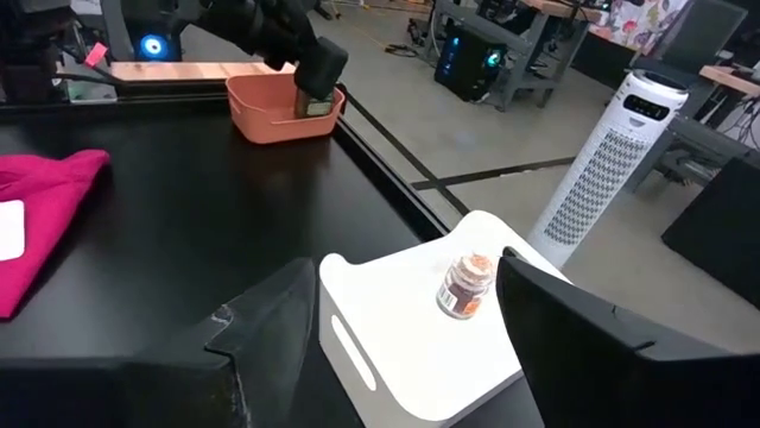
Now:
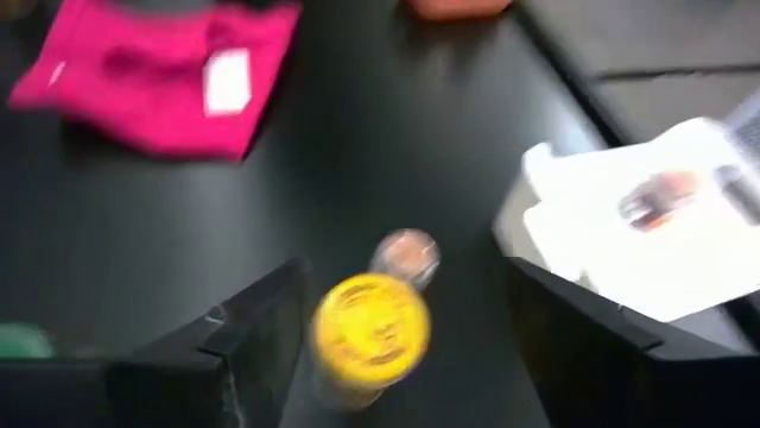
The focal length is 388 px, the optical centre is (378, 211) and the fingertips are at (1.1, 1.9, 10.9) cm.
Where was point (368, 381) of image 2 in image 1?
out of view
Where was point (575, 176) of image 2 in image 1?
[376, 278]
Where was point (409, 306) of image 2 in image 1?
out of view
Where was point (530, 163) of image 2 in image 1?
[324, 274]
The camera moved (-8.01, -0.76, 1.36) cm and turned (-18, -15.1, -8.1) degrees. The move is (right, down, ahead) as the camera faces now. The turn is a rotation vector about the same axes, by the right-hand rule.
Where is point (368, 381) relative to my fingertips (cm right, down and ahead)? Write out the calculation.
Same point in image 1: out of view, so can't triangulate
Estimated depth ≈ 16.0 cm
Right of the camera = (x - centre x) · depth / focal length = (368 - 378) · 16.0 / 388 = -0.4 cm
Down from the camera = (y - centre y) · depth / focal length = (381 - 211) · 16.0 / 388 = 7.0 cm
Offset = (right, down, depth) - fingertips = (-0.4, 7.0, 16.0) - (1.1, 1.9, 10.9) = (-1.5, 5.1, 5.1) cm
Between the fingers? no
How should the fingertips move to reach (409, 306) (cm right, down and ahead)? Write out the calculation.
Same point in image 1: out of view, so can't triangulate
Estimated depth ≈ 17.8 cm
Right of the camera = (x - centre x) · depth / focal length = (409 - 378) · 17.8 / 388 = 1.4 cm
Down from the camera = (y - centre y) · depth / focal length = (306 - 211) · 17.8 / 388 = 4.4 cm
Offset = (right, down, depth) - fingertips = (1.4, 4.4, 17.8) - (1.1, 1.9, 10.9) = (0.3, 2.5, 6.9) cm
Between the fingers? no
